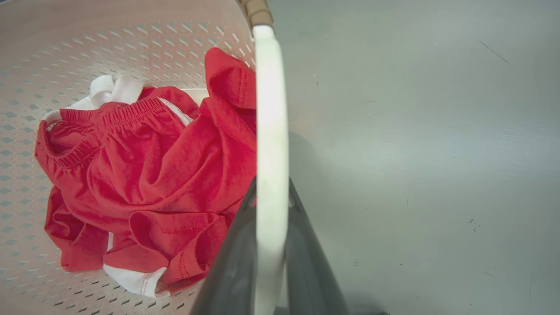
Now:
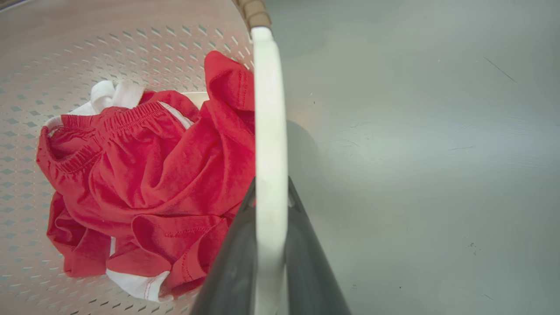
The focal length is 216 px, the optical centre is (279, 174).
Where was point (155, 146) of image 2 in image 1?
moved
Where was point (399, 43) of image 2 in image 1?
out of view
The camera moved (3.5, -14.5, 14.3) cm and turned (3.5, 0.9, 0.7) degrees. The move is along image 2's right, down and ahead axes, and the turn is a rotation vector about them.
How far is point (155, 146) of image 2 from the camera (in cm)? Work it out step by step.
Match in image 1: it moved, so can't triangulate
Depth by eye ~ 18.1 cm
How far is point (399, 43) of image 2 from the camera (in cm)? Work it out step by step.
Match in image 1: out of view, so can't triangulate
Depth by eye ~ 21.0 cm
